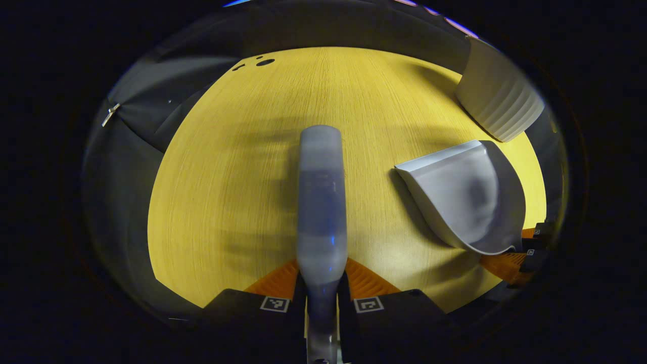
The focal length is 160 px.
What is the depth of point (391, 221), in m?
0.160
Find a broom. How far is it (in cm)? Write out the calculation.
Pixel: (322, 202)
Endpoints: (296, 244), (347, 244)
Apparent size = 347 - 296 = 51 px
True size ~ 3.6 cm
Depth = focal length * true size / apparent size = 160 * 3.6 / 51 = 11.3 cm
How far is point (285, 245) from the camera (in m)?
0.157
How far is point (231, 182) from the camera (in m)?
0.185
